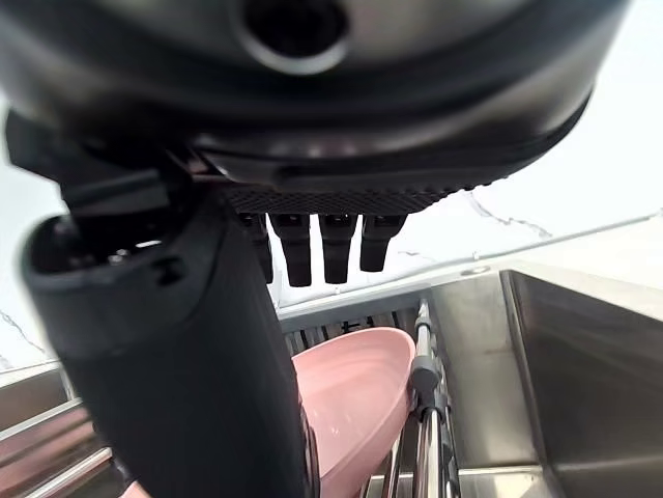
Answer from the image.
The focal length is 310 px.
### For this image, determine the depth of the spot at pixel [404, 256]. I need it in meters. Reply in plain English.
That's 0.51 metres.

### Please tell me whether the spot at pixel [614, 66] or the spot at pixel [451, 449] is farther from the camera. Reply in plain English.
Probably the spot at pixel [614, 66].

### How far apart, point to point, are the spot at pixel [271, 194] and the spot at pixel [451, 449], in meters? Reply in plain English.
It's about 0.13 metres.

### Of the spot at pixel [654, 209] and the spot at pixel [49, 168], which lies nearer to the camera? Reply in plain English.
The closer one is the spot at pixel [49, 168].

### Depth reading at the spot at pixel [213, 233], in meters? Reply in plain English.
Somewhere near 0.06 metres.

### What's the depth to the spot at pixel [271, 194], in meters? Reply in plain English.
0.07 metres from the camera.

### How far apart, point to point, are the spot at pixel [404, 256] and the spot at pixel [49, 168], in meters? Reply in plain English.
That's roughly 0.49 metres.

